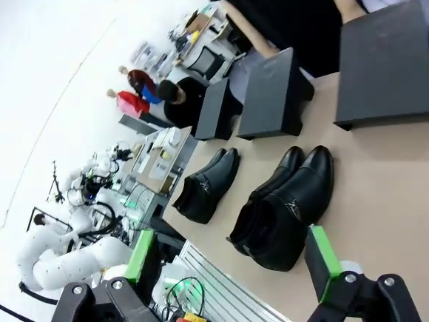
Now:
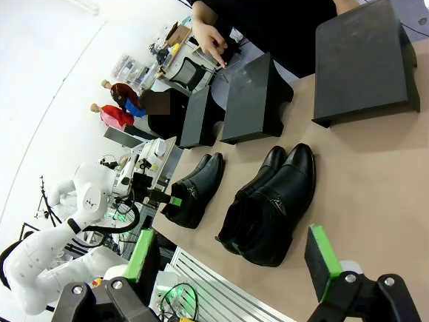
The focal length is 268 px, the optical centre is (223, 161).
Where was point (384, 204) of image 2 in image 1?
[402, 217]
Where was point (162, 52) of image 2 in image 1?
[181, 40]
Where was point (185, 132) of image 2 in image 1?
[200, 124]
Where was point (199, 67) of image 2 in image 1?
[217, 56]
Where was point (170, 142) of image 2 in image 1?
[185, 131]
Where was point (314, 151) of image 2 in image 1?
[333, 154]
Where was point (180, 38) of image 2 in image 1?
[200, 26]
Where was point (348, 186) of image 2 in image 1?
[366, 194]
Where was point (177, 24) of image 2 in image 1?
[196, 12]
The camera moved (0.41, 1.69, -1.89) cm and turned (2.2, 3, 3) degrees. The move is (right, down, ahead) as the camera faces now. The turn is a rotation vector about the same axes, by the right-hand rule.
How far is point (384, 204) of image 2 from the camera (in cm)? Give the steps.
Match in image 1: (402, 217)
Lens distortion: too large to triangulate
Depth by eye ~ 37.8 cm
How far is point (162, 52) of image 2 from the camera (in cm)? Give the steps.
Match in image 1: (181, 40)
Lens distortion: too large to triangulate
Depth by eye ~ 452.0 cm
